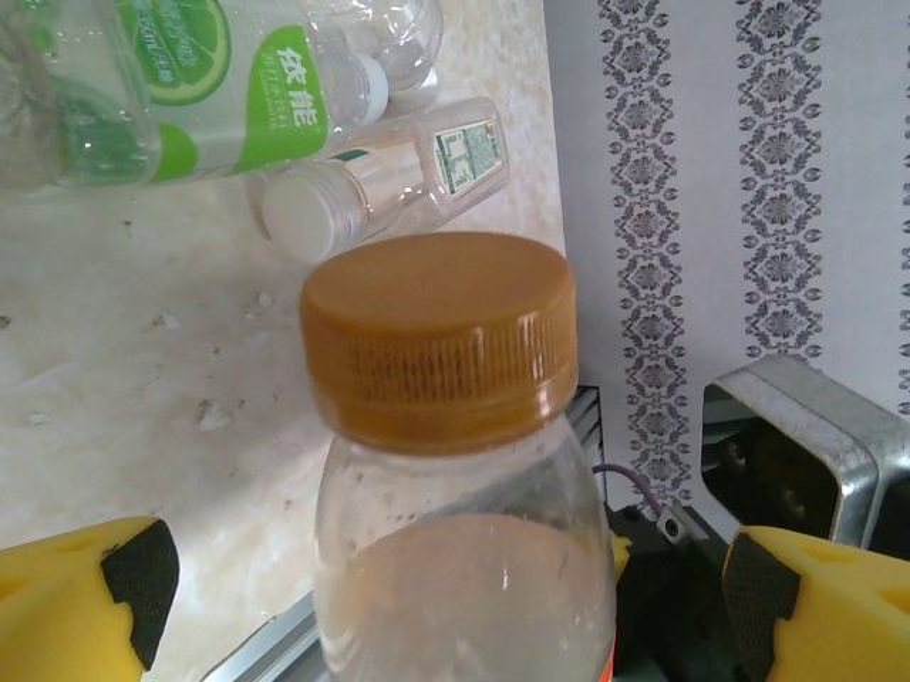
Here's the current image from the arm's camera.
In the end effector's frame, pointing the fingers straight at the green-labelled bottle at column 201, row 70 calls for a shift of 3 inches to the left and 3 inches up.
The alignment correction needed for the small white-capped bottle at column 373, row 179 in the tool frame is 1 inch to the left and 1 inch up.
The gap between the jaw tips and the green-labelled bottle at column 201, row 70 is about 6 inches.
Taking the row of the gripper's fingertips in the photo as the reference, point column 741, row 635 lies below it.
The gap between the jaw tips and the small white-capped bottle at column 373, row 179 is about 8 inches.
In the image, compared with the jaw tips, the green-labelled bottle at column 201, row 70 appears higher.
